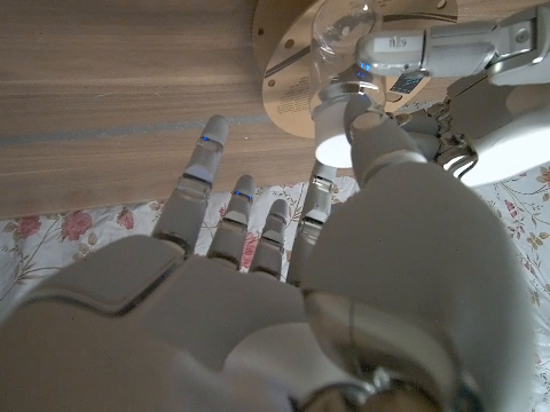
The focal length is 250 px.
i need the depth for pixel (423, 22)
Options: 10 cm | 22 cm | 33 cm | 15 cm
22 cm
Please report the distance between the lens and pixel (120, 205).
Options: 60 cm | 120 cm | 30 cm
60 cm
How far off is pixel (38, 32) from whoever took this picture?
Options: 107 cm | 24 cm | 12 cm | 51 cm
24 cm
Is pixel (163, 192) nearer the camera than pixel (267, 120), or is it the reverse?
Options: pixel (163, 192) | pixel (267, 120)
pixel (267, 120)
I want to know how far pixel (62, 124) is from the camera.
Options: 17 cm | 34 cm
34 cm
